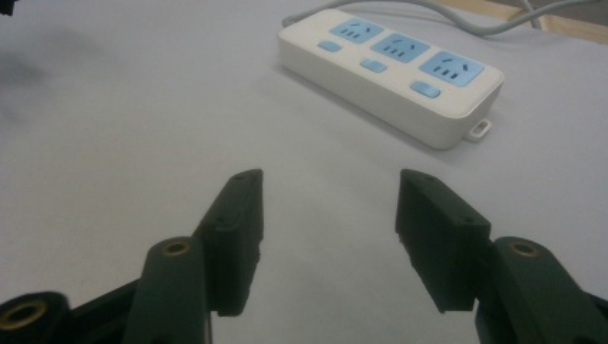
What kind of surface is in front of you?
It's a plain, smooth, pale grey or white surface, like a tabletop.
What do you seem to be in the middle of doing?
Possibly reaching toward the power strip
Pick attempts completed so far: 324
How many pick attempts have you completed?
324 attempts
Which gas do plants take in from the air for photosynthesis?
Carbon dioxide
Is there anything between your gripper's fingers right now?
No, the gripper is open and isn't holding anything.
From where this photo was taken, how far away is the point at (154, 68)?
28.2 cm.
